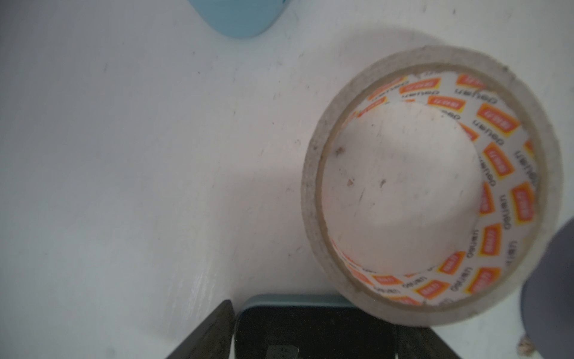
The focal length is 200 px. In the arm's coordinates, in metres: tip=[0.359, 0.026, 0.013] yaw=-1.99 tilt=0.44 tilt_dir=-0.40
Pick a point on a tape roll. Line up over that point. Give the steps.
Tape roll: at (451, 79)
Going straight down, the gripper lands at: (307, 311)
Offset right in the picture ≈ 0.051 m
Offset up in the picture ≈ 0.090 m
Picture right, in the arm's axes = (cos(yaw), sin(yaw)) = (cos(-1.99), sin(-1.99)) = (-0.407, -0.913)
Picture up, in the arm's axes = (-sin(yaw), cos(yaw)) = (0.913, -0.407)
Move = offset right × picture right + offset up × picture up = 0.051 × (-0.407, -0.913) + 0.090 × (0.913, -0.407) = (0.061, -0.083) m
Goal = tip + move = (0.359, 0.026) + (0.061, -0.083) = (0.420, -0.057) m
Distance to move = √(0.061² + (-0.083)²) = 0.103 m
Already lined up (within 0.02 m)? 0.103 ≥ 0.02, so no
